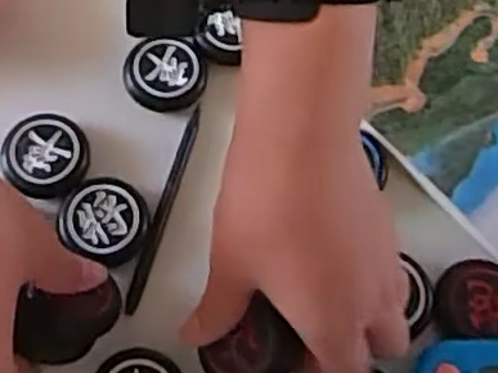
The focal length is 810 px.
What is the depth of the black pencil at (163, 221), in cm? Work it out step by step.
Edges: (199, 105), (126, 315)
Physical span across the view ≈ 11.4 cm
Span in the image = √((199 − 126)² + (315 − 105)²) = 222 px
Depth = focal length × physical span / span in the image = 810 × 11.4 / 222 = 41.6 cm
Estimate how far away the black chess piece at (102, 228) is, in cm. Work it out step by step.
Edges: (62, 201), (144, 238)
Physical span across the view ≈ 4.4 cm
Span in the image = √((144 − 62)² + (238 − 201)²) = 90 px
Depth = focal length × physical span / span in the image = 810 × 4.4 / 90 = 39.6 cm
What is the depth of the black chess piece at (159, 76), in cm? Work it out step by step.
Edges: (122, 74), (207, 74)
Physical span across the view ≈ 4.7 cm
Span in the image = 207 − 122 = 85 px
Depth = focal length × physical span / span in the image = 810 × 4.7 / 85 = 44.8 cm
